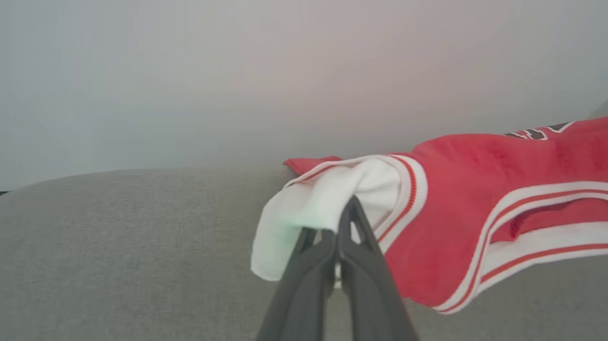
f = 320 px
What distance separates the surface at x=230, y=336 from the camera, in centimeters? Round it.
24 cm.
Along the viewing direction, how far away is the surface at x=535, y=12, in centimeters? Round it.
36 cm.
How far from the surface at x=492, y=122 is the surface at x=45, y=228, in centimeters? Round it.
64 cm.
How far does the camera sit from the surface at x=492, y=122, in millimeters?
551 mm.
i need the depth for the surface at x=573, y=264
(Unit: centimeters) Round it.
27 cm.
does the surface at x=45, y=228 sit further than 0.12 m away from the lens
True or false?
True.
